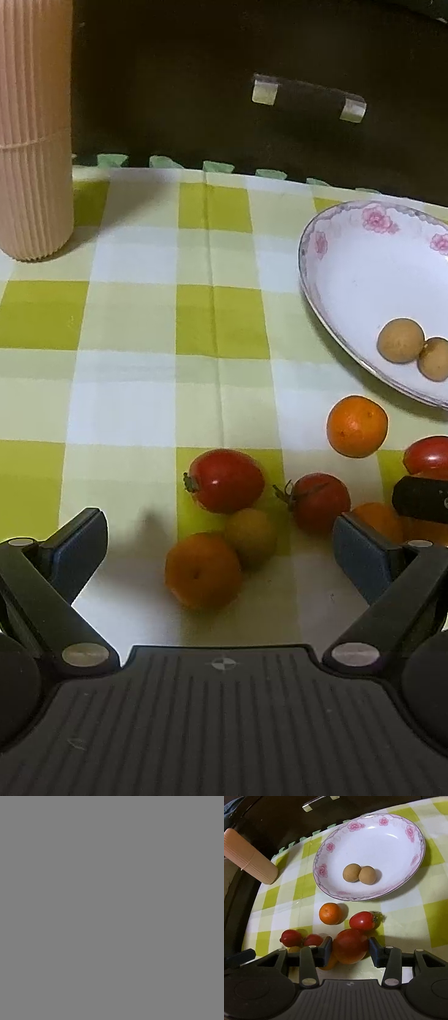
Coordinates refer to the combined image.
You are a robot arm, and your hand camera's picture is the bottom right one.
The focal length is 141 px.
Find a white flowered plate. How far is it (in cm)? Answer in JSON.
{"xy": [320, 865], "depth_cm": 23.3}
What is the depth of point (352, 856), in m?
0.237
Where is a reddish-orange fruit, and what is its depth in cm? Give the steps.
Location: (349, 946)
Endpoints: (350, 964), (351, 928)
Span in pixels = sqrt((351 - 350)^2 + (964 - 928)^2) = 36 px
Actual span: about 3.6 cm
Depth = focal length * actual span / span in pixels = 141 * 3.6 / 36 = 14.1 cm
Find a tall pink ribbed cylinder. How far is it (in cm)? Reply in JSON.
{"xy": [247, 856], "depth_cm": 23.4}
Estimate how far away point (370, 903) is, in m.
0.197
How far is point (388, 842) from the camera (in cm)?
21.5
